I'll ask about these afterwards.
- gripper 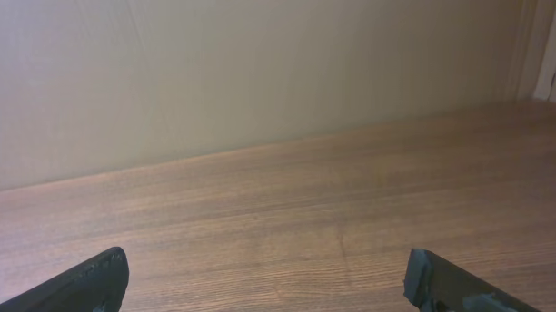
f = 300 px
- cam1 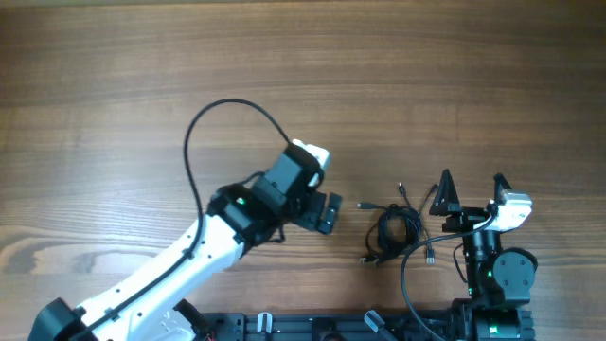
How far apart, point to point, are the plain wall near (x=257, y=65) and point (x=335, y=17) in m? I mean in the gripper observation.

The estimated distance from point (x=335, y=17) to the plain wall near (x=257, y=65) is 0.172 m.

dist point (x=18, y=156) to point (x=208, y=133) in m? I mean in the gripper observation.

Taking depth into account, point (x=18, y=156) and point (x=208, y=133) are 0.431 m apart.

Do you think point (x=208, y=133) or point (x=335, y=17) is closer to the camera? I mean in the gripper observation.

In the depth comparison of point (x=208, y=133) and point (x=335, y=17), the closer one is point (x=335, y=17).

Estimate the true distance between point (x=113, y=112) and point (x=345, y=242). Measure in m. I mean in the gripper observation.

The actual distance between point (x=113, y=112) and point (x=345, y=242) is close to 0.536 m.

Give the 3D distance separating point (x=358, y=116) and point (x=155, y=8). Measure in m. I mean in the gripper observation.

As the crow flies, point (x=358, y=116) to point (x=155, y=8) is 0.451 m.

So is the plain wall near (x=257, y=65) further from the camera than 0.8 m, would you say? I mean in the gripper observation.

no

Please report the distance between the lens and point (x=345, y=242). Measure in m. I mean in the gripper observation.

The range from the camera to point (x=345, y=242) is 0.348 m.

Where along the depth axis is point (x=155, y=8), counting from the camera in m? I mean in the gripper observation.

The estimated depth of point (x=155, y=8) from the camera is 0.528 m.

